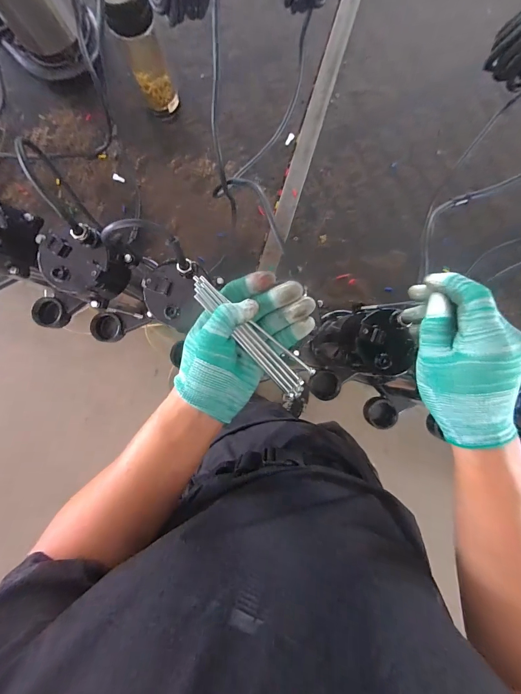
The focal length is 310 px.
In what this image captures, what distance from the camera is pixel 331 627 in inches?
8.19

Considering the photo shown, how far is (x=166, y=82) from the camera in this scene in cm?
53.5

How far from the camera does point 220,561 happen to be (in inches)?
8.86

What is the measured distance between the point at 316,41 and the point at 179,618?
888 millimetres

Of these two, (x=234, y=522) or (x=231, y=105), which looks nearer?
(x=234, y=522)

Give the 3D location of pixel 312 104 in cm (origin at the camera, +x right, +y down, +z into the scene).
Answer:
(10.3, -47.8, 60.3)

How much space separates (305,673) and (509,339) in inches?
10.29

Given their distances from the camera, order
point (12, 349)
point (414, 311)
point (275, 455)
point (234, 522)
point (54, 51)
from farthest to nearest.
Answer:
point (12, 349), point (54, 51), point (275, 455), point (414, 311), point (234, 522)

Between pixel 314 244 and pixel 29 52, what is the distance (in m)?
0.627

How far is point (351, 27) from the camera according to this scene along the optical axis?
0.604 meters

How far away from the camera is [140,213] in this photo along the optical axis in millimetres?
596

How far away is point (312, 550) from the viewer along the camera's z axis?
27.1cm

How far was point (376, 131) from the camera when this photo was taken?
2.003 ft

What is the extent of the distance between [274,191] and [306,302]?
0.399 meters

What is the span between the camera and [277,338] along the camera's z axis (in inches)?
13.25

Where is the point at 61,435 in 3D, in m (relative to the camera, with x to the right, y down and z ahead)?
(-1.259, 0.553, 1.984)

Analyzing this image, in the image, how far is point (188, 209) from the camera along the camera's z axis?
23.84 inches

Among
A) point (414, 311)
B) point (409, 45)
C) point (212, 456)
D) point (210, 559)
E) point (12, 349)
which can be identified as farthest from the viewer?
point (12, 349)

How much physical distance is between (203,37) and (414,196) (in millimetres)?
500

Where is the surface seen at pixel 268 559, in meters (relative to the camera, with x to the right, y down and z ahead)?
(0.006, 0.159, 0.240)

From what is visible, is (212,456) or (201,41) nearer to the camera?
(212,456)

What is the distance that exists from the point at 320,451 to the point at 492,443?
0.216m

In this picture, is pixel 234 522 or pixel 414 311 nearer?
pixel 234 522
